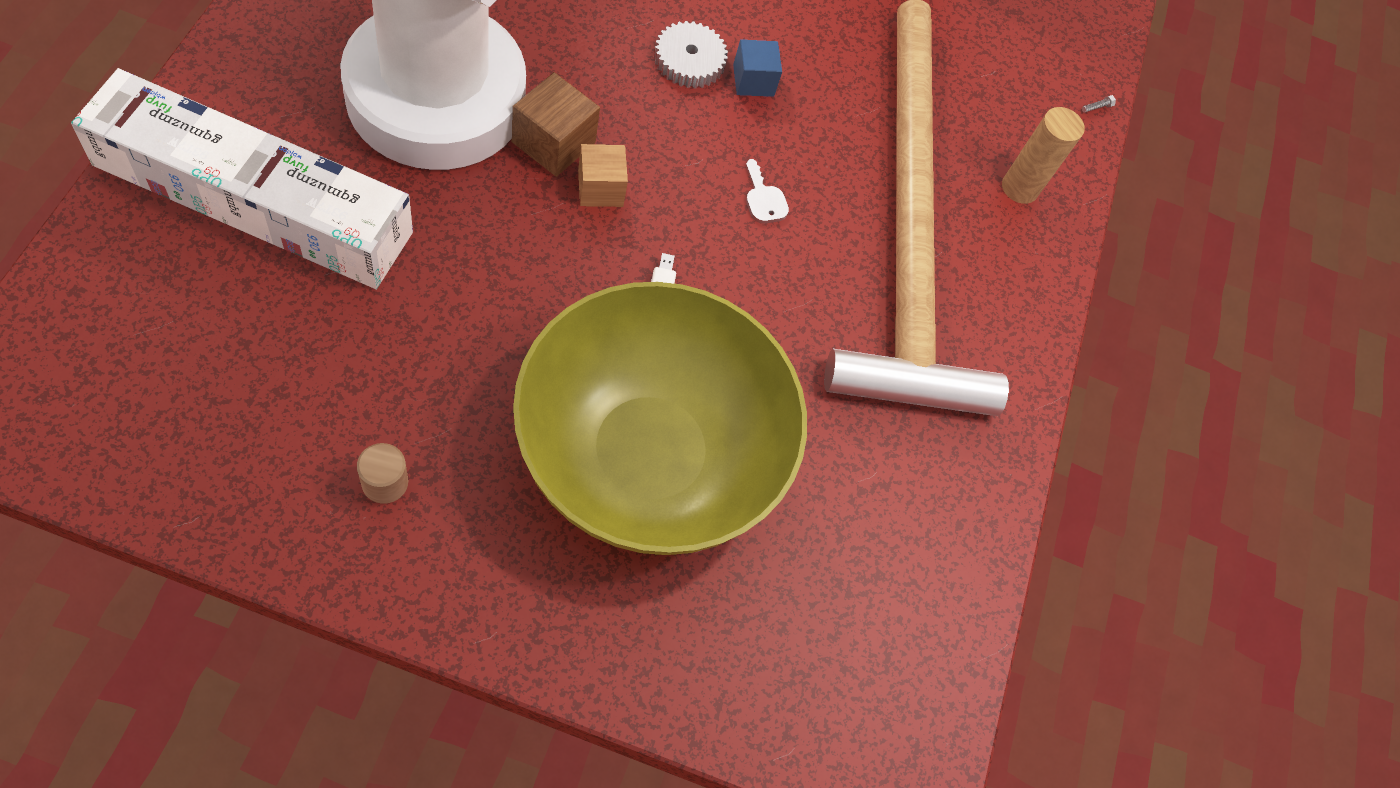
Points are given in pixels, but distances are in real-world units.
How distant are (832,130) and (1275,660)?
1.160 meters

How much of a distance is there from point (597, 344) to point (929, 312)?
0.212 metres

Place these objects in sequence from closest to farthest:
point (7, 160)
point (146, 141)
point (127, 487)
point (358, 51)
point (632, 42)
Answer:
point (127, 487)
point (146, 141)
point (358, 51)
point (632, 42)
point (7, 160)

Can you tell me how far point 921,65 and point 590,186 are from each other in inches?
10.27

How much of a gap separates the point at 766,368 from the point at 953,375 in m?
0.122

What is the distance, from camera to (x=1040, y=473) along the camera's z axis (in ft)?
2.396

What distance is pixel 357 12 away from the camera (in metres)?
0.797

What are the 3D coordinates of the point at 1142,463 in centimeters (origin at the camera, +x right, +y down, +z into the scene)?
(63.5, 10.0, 168.0)

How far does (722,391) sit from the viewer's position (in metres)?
0.704

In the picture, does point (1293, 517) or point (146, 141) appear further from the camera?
point (1293, 517)

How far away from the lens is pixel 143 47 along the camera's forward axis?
1.707 m

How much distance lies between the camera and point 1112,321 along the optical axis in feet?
5.834

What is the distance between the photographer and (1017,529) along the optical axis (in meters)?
0.711

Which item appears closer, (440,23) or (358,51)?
(440,23)

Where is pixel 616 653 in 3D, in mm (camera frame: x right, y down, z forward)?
(-46, 142, 640)

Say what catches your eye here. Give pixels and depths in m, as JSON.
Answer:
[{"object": "hammer", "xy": [915, 259], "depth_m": 0.754}, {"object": "bolt", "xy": [1099, 104], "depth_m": 0.864}]

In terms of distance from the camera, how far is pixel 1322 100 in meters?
2.055

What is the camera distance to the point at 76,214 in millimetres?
699
